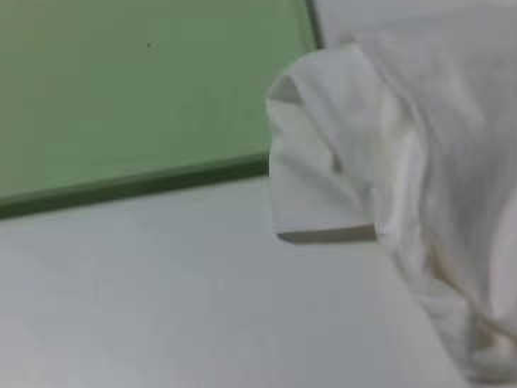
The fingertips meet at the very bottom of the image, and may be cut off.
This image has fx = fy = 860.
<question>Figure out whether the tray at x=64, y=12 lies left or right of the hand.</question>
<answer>left</answer>
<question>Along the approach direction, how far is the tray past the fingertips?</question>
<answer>30.2 cm</answer>
